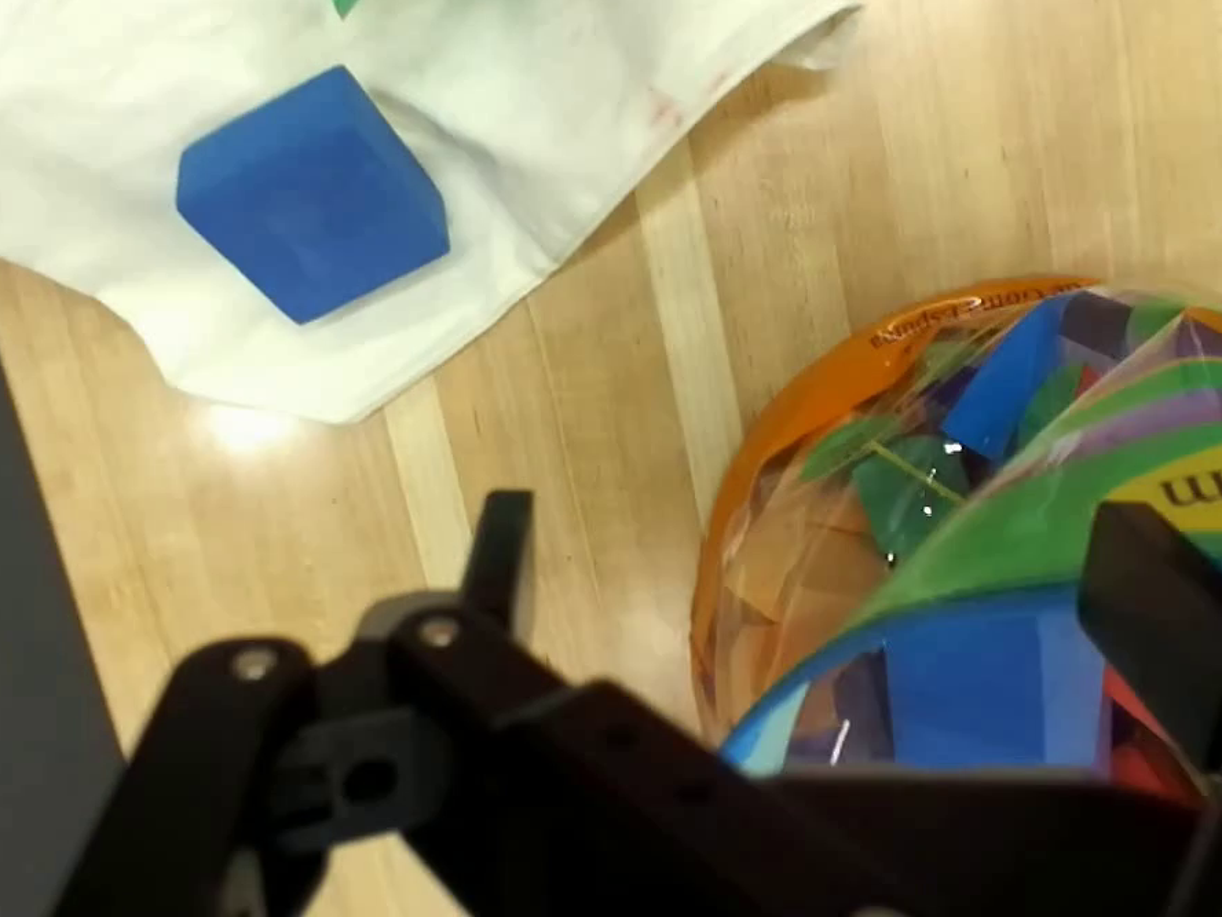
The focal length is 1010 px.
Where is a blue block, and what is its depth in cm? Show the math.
Position in the image: (314, 194)
Edges: (217, 252), (409, 150)
Span in pixels = sqrt((409 - 217)**2 + (252 - 150)**2) = 217 px
Real span ~ 8.3 cm
Depth = focal length * real span / span in pixels = 1010 * 8.3 / 217 = 38.6 cm
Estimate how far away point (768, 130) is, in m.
0.42
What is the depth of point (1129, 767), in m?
0.32
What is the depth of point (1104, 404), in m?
0.22
